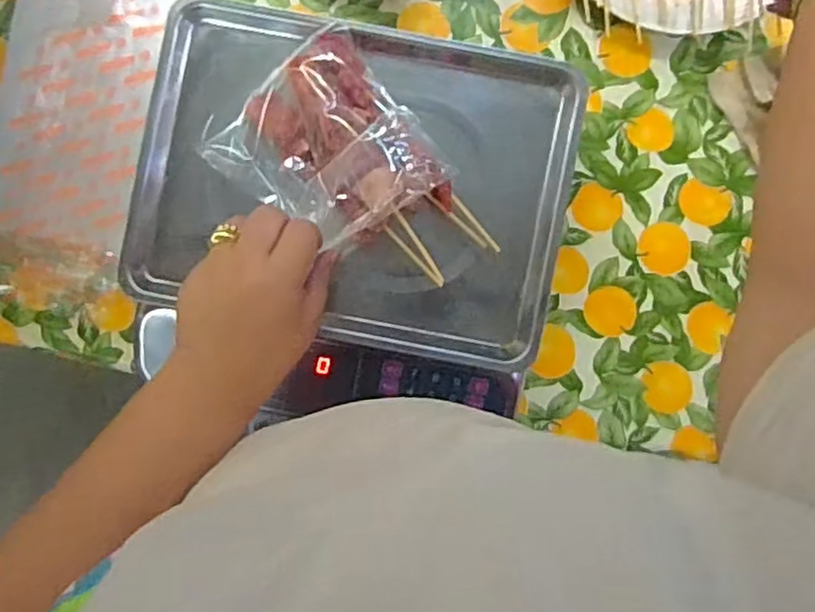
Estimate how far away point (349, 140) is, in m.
0.48
